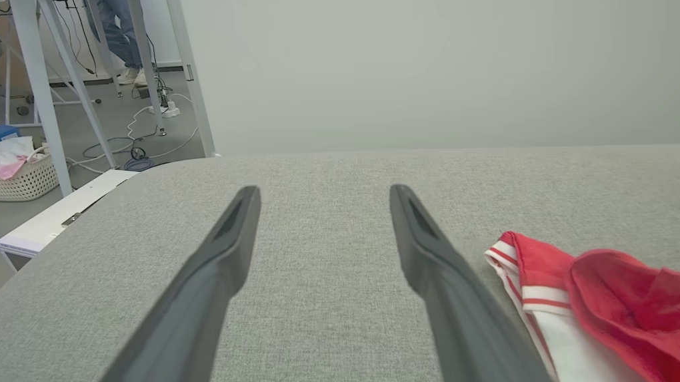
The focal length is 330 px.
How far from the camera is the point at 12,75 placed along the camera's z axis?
1794mm

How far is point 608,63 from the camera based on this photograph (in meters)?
0.640

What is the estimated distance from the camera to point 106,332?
9.32 inches

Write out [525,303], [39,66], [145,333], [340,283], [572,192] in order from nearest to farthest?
[145,333] → [525,303] → [340,283] → [572,192] → [39,66]

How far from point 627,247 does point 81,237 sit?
0.542 meters

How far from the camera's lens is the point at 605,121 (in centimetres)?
70.4

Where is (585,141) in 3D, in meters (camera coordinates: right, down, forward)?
(0.528, -0.108, 0.730)

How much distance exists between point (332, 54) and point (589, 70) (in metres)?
0.503

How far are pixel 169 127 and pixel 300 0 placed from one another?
1.353 metres

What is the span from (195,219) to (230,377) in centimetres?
18.8

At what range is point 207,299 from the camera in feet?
0.218

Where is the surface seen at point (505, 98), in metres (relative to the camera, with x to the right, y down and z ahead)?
(0.337, -0.190, 0.682)

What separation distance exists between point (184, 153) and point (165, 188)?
106.5 cm

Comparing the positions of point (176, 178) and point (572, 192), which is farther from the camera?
point (176, 178)

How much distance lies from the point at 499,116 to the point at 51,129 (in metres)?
1.229

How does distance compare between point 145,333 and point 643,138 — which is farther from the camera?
point 643,138

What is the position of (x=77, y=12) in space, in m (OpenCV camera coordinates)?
(-1.757, -1.203, 1.915)

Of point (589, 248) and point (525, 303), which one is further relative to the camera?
point (589, 248)

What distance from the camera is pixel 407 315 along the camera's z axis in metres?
0.246

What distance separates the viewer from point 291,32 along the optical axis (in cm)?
61.9

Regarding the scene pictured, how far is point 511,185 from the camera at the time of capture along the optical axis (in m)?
0.381

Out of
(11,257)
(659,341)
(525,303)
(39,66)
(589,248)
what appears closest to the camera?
(659,341)

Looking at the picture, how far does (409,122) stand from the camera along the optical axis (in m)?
0.716
